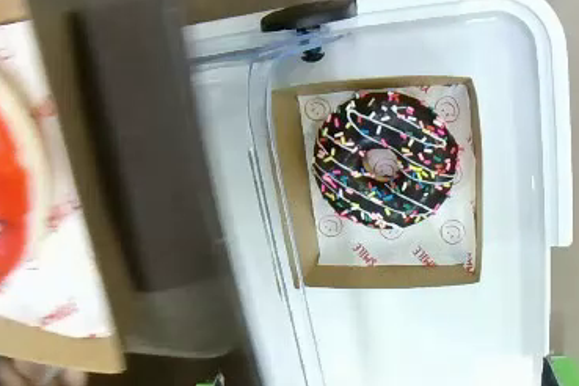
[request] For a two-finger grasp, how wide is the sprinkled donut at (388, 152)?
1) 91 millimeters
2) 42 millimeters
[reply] 1) 91 millimeters
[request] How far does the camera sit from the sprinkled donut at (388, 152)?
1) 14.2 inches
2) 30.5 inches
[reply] 1) 14.2 inches
